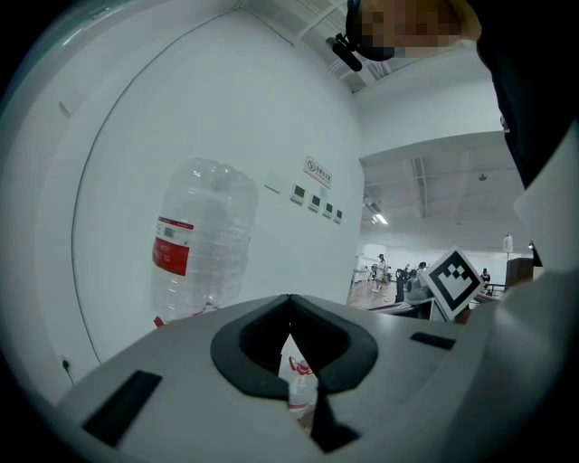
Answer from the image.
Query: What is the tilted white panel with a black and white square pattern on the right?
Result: It is a square visual marker, like the ones cameras use for tracking.
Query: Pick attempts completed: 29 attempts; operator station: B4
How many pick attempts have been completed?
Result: 29 attempts have been completed.
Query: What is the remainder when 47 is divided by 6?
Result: The remainder is 5.
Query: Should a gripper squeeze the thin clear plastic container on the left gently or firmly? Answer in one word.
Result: Gently
Query: What's the camera depth reading for pixel (355,127), in m? Number only.
Result: 1.181
Query: How far does pixel (372,222) lie from the point of view of this shot, in m? Number only.
Result: 4.626
Query: Need depth of the red label located at (172,246) from the camera. (in m) Number only.
Result: 0.208
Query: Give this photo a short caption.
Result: Wide-angle gripper view of a white-walled room
Query: How far back from the lens is pixel (290,289), in m? Number only.
Result: 0.689
